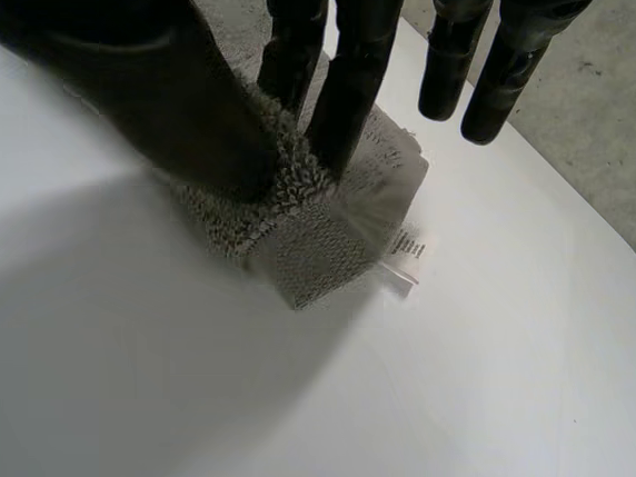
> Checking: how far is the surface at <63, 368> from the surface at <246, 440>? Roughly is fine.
Taking depth into account, the surface at <63, 368> and the surface at <246, 440> are 6 cm apart.
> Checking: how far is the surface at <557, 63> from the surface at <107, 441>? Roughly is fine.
Taking depth into account, the surface at <557, 63> and the surface at <107, 441> are 63 cm apart.
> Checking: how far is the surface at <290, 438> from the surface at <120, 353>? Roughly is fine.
Taking depth into account, the surface at <290, 438> and the surface at <120, 353> are 7 cm apart.
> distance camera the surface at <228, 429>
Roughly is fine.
In camera coordinates, the surface at <228, 429> has a depth of 15 cm.
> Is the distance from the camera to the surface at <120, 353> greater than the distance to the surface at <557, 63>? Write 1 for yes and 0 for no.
0
